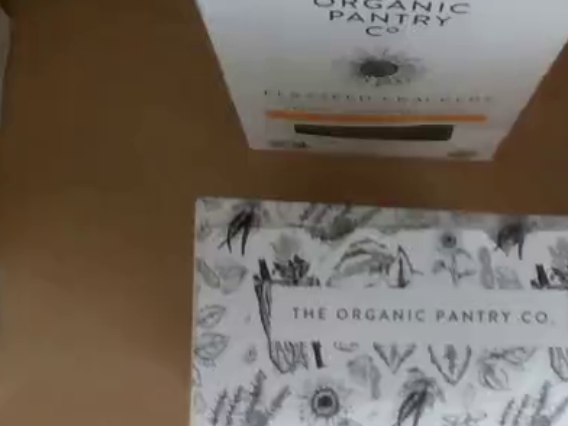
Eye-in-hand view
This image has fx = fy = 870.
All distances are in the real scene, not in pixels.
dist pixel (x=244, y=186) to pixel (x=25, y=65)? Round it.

0.13 meters.

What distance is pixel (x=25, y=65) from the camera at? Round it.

0.45 meters.

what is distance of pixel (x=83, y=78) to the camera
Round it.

0.44 meters.

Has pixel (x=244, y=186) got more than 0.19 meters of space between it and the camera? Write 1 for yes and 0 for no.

1

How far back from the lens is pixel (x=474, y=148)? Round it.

0.41 meters.

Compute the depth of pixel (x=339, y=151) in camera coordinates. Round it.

0.42 meters.

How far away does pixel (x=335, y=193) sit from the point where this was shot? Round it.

0.43 meters.

